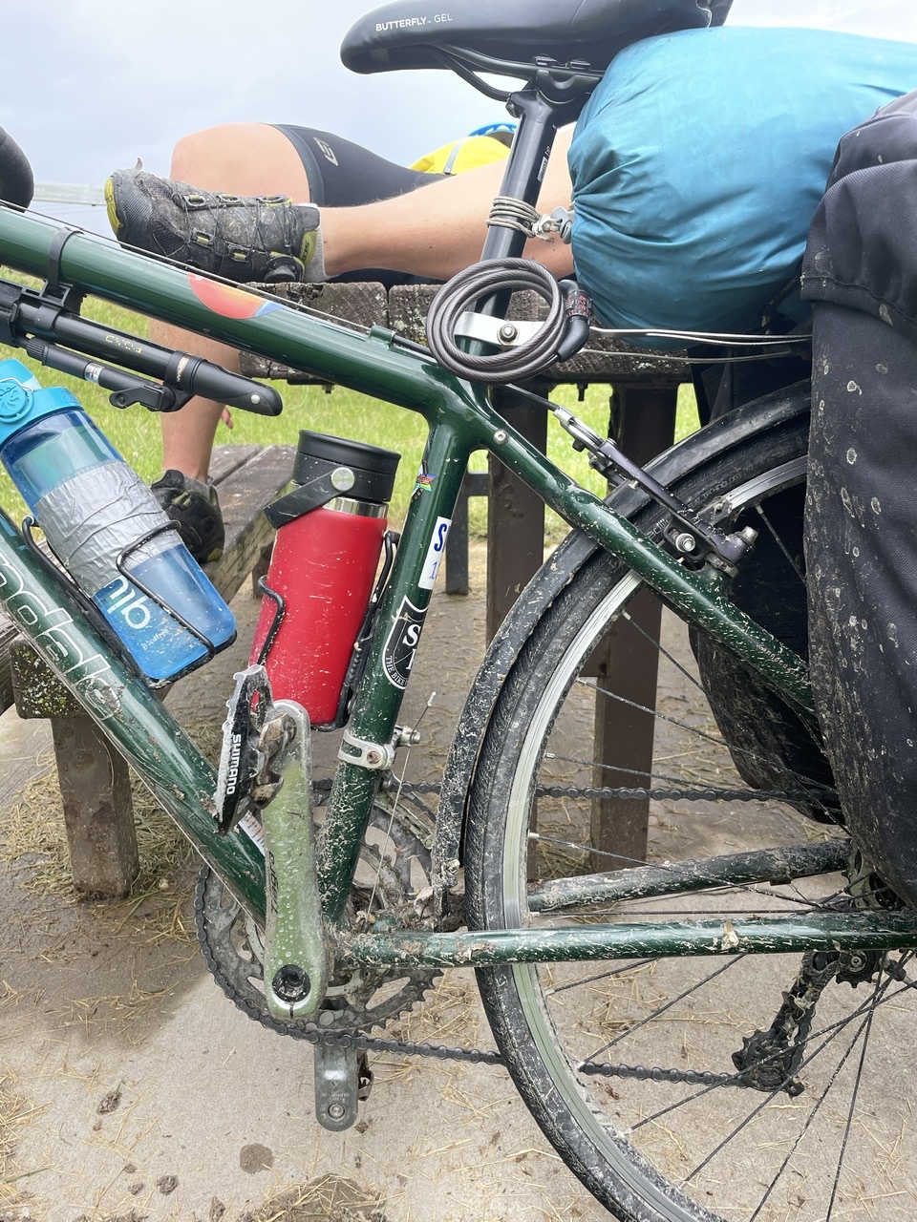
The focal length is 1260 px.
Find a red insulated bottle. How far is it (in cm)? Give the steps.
Location: (322, 570)
Opposite edges: (309, 719), (346, 440)
Apparent size = sqrt((346 - 309)**2 + (719 - 440)**2) = 281 px
Physical size ~ 23.8 cm
Depth = focal length * physical size / apparent size = 1260 * 23.8 / 281 = 106.7 cm
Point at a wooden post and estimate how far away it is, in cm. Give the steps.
Location: (629, 662)
Opposite edges: (618, 867), (647, 389)
Apparent size = sqrt((647 - 618)**2 + (867 - 389)**2) = 479 px
Physical size ~ 59.2 cm
Depth = focal length * physical size / apparent size = 1260 * 59.2 / 479 = 155.7 cm
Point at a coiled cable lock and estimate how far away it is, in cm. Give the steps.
Location: (522, 352)
Opposite edges: (427, 328), (589, 314)
Apparent size = sqrt((589 - 427)**2 + (328 - 314)**2) = 163 px
Physical size ~ 13.1 cm
Depth = focal length * physical size / apparent size = 1260 * 13.1 / 163 = 101.3 cm
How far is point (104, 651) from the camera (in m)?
1.07
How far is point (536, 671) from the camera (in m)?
1.06
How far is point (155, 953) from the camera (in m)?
1.50
